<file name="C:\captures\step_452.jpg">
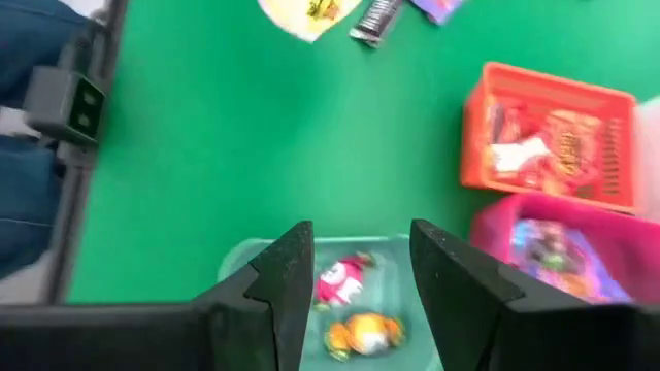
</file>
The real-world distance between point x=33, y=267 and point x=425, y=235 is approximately 0.315 m.
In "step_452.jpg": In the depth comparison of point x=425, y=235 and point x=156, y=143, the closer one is point x=425, y=235.
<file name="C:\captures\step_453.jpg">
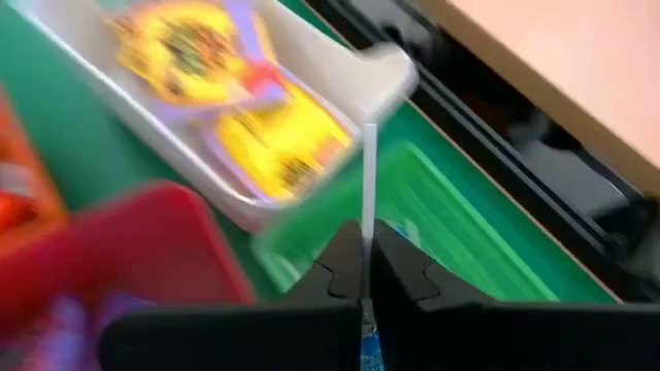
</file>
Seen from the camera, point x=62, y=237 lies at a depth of 0.145 m.
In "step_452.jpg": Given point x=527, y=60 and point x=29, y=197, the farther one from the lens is point x=527, y=60.
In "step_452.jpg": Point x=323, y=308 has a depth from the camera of 0.270 m.
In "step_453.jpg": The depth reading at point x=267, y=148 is 0.213 m.
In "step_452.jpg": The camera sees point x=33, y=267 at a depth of 0.263 m.
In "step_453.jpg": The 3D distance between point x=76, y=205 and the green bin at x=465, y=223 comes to 0.240 m.
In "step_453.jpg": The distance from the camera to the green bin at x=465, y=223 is 0.196 m.
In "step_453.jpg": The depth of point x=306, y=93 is 0.235 m.
